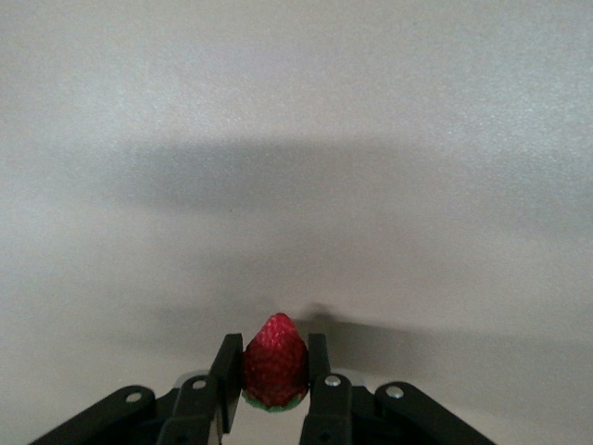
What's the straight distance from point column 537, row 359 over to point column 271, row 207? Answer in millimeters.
130

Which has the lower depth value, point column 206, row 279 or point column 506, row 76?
point column 506, row 76

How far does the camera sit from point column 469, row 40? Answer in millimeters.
131

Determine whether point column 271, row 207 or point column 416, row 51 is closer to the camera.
point column 416, row 51

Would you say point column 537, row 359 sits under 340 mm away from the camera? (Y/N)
Y

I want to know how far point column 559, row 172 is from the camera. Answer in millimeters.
133

